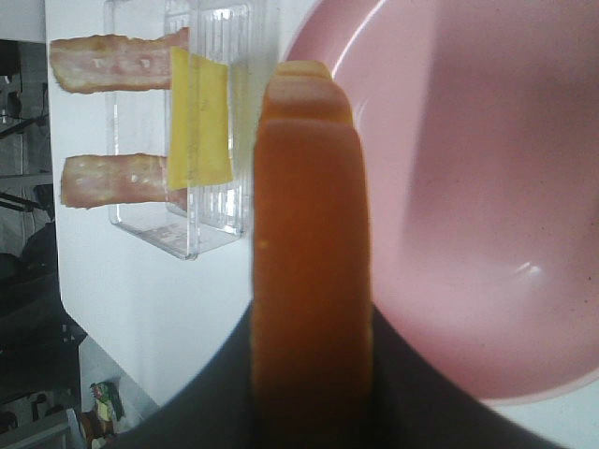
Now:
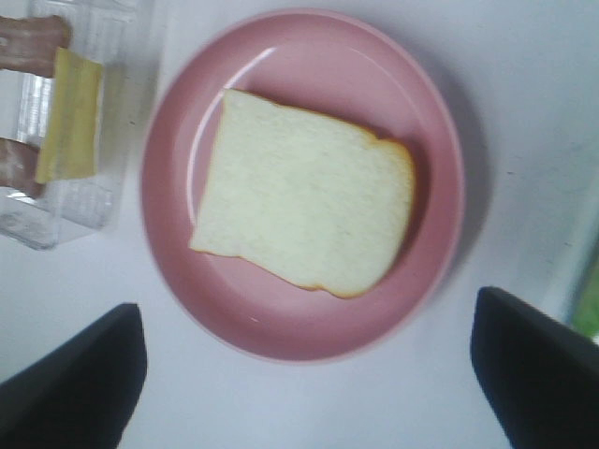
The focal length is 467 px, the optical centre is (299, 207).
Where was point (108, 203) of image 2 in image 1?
[246, 209]
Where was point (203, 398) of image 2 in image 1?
hidden
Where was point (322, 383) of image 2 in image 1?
hidden
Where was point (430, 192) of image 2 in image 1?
out of view
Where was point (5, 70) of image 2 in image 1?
[151, 90]
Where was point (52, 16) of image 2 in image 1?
[182, 29]
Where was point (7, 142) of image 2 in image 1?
[160, 159]
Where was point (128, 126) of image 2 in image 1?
[256, 125]
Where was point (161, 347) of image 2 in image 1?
hidden
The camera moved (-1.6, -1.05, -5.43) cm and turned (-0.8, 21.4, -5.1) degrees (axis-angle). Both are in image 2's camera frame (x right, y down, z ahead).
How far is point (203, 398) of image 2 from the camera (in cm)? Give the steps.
Match in image 1: hidden, so can't triangulate
Depth by eye ≈ 34.8 cm
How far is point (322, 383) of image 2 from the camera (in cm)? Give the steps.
Match in image 1: hidden, so can't triangulate
Depth by eye ≈ 30.8 cm
